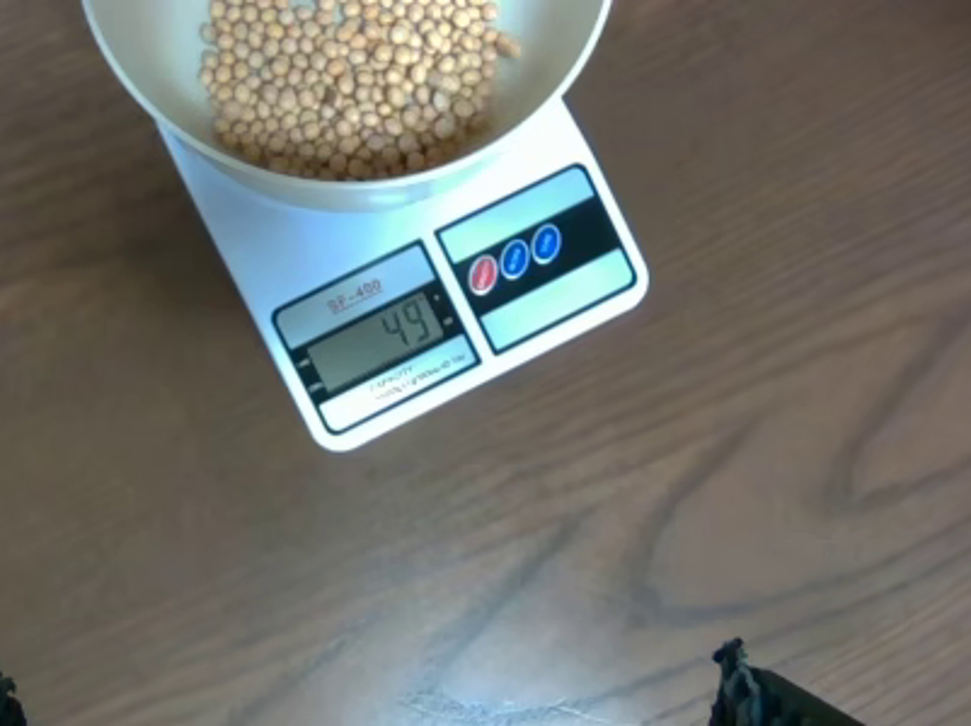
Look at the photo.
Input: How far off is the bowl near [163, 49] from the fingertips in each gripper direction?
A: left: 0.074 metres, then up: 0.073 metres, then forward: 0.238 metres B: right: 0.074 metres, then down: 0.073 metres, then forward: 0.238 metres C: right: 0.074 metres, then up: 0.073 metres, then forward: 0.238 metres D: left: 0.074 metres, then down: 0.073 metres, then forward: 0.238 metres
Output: A
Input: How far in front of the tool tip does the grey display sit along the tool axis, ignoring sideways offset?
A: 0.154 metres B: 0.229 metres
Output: B
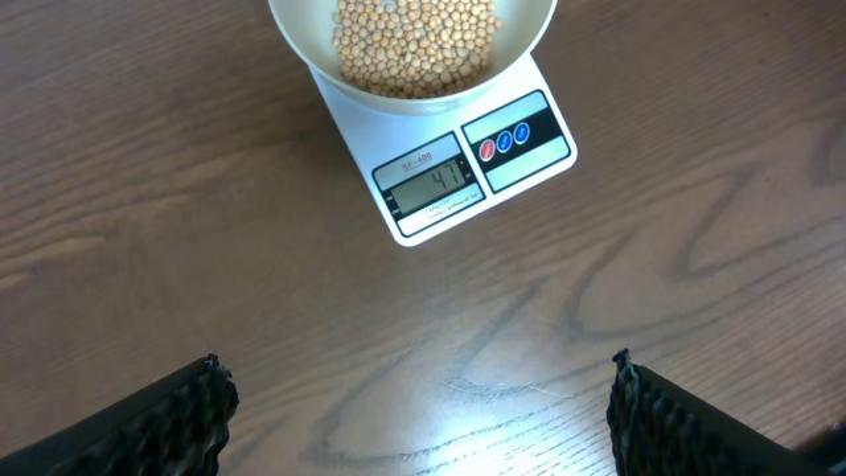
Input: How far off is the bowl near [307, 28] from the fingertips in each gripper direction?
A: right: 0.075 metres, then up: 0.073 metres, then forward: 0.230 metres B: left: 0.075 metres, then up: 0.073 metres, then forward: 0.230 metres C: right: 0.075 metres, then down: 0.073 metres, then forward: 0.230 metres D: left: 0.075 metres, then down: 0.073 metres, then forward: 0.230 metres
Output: B
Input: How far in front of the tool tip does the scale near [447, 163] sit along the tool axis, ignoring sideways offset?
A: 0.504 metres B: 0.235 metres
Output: B
